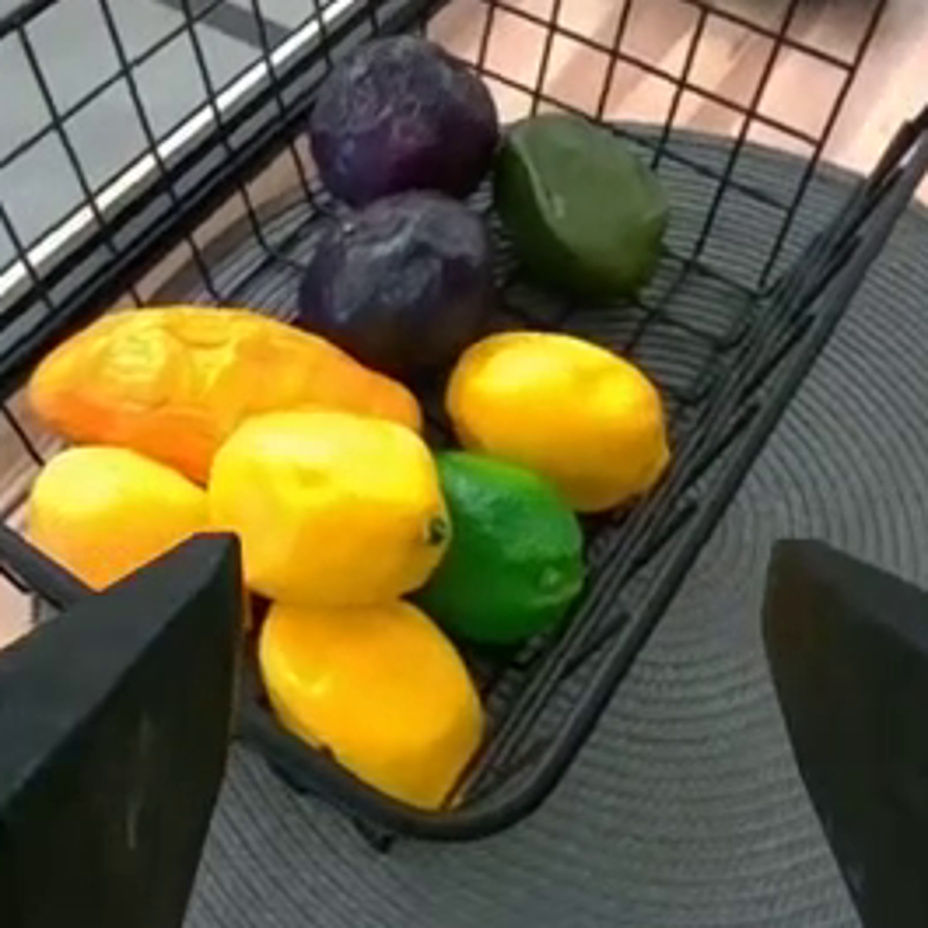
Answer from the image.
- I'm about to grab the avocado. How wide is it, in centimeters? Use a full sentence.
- The avocado is roughly 6.0 cm across.
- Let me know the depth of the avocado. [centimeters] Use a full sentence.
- From the lens, the avocado is about 39.2 cm away.
